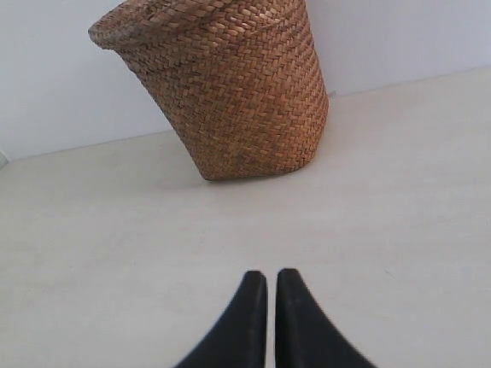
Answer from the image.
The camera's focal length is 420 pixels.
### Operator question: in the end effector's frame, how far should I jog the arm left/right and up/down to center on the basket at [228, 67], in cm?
Left 4 centimetres; up 4 centimetres

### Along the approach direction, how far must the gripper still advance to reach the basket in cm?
35 centimetres

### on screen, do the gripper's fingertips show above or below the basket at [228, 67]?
Below

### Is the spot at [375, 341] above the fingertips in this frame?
No

